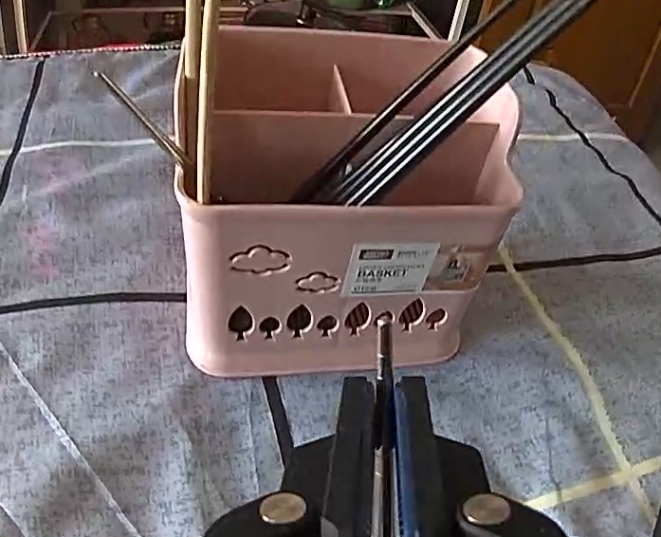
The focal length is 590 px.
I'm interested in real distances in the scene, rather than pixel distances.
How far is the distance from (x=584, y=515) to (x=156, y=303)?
0.822 feet

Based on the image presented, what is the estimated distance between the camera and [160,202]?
0.36 m

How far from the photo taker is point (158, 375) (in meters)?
0.28

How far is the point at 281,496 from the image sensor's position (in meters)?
0.09

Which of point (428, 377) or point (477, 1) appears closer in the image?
point (428, 377)

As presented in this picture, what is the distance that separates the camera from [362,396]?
4.61 inches

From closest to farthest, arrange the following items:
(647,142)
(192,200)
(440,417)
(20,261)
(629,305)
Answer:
(192,200)
(440,417)
(20,261)
(629,305)
(647,142)

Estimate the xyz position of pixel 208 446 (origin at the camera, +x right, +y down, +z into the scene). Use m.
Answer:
(-0.057, 0.082, 0.258)

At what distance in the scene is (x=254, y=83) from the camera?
27.1cm

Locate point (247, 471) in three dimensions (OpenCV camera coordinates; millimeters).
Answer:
(-39, 92, 253)

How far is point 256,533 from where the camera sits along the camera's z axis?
0.08m

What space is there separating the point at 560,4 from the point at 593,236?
267 mm

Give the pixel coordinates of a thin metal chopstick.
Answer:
(384, 367)

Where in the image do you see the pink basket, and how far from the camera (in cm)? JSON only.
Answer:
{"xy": [348, 264], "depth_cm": 25.0}

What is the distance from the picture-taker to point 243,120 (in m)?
0.24

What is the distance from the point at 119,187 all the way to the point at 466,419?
260 millimetres

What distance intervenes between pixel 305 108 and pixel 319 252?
0.283 feet

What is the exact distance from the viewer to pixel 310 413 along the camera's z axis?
0.910 feet

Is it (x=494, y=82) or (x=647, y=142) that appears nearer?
(x=494, y=82)
